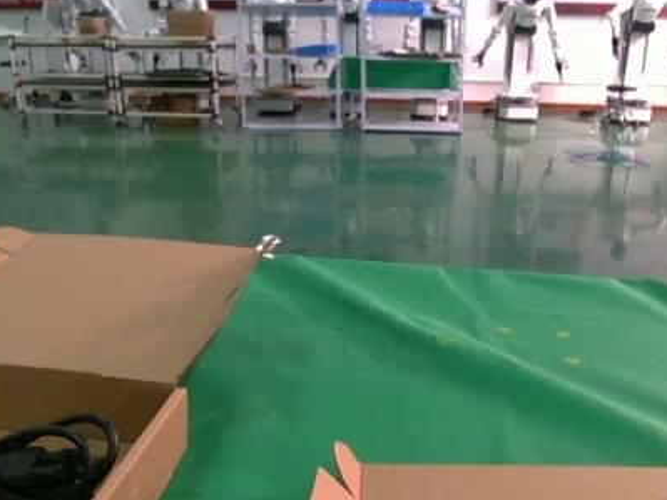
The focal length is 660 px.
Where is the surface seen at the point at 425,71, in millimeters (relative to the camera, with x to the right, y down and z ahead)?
(659, -1274, 4679)

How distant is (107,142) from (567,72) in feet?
12.176

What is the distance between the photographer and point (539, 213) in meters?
3.472

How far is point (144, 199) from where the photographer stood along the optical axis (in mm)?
3657

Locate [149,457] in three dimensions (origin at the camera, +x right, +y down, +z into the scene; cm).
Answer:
(-11.7, 13.2, 41.8)

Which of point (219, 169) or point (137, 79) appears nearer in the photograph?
point (219, 169)

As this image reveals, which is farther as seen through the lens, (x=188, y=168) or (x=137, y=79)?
(x=137, y=79)

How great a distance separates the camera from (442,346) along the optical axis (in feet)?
2.055

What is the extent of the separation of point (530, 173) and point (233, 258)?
3.833 metres

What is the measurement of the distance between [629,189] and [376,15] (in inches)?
85.30

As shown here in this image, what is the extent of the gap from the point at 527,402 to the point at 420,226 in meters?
2.759

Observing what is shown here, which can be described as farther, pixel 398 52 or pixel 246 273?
pixel 398 52

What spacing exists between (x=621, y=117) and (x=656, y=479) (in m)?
5.266

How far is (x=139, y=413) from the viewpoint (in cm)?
47.5

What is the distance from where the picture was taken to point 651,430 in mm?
501

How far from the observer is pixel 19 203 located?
355.3 cm

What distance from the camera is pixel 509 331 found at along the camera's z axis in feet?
2.165

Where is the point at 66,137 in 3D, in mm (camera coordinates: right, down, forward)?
(-2002, -838, 4996)

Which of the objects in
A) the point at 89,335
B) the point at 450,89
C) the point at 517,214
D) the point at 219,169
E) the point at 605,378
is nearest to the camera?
the point at 89,335

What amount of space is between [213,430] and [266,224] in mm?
2820

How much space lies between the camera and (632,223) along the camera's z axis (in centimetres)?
333.7

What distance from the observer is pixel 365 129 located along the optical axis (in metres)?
5.051

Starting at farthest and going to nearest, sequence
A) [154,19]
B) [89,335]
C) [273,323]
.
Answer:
[154,19]
[273,323]
[89,335]
